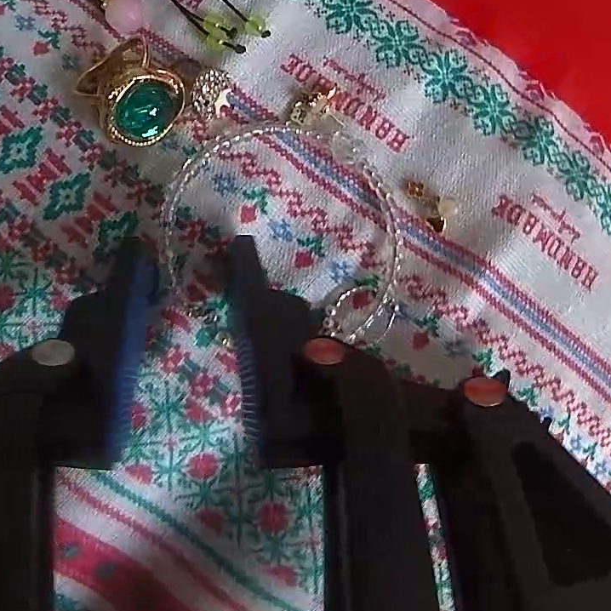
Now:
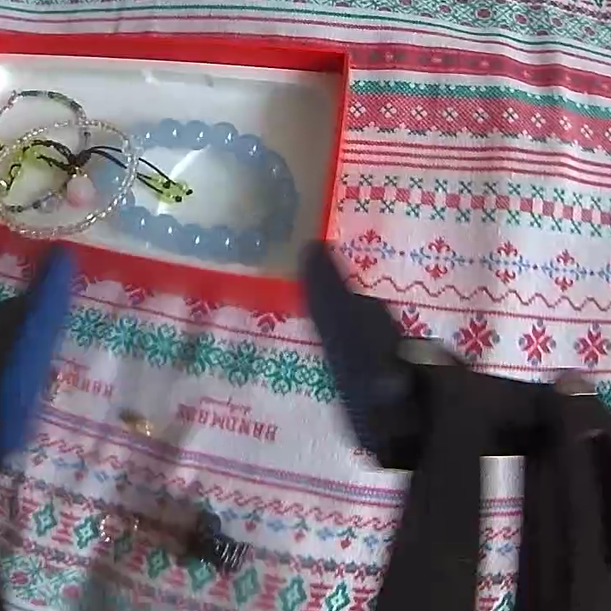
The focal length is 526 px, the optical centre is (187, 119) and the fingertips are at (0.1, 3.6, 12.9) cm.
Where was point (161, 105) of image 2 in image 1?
out of view
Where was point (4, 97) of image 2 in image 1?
out of view
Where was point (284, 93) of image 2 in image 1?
out of view
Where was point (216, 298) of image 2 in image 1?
[555, 86]
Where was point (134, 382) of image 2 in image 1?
[446, 141]
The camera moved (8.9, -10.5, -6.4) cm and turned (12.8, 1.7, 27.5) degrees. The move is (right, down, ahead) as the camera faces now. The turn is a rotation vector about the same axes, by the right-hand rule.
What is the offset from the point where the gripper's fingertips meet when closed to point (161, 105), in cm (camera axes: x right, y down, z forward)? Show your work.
Match in image 1: out of view, so can't triangulate
Estimated depth ~ 21.8 cm
Right of the camera = (x - centre x) * depth / focal length = (161 - 187) * 21.8 / 526 = -1.1 cm
Down from the camera = (y - centre y) * depth / focal length = (105 - 119) * 21.8 / 526 = -0.6 cm
From the fingertips = (right, down, depth) - fingertips = (-1.1, -0.6, 21.8) - (0.1, 3.6, 12.9) = (-1.2, -4.2, 8.9) cm
Between the fingers? no
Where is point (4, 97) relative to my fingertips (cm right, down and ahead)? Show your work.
Match in image 1: out of view, so can't triangulate
Estimated depth ~ 24.2 cm
Right of the camera ~ -8.8 cm
Down from the camera ~ -1.1 cm
From the fingertips = (right, down, depth) - fingertips = (-8.8, -1.1, 24.2) - (0.1, 3.6, 12.9) = (-8.9, -4.7, 11.3) cm
Between the fingers? no
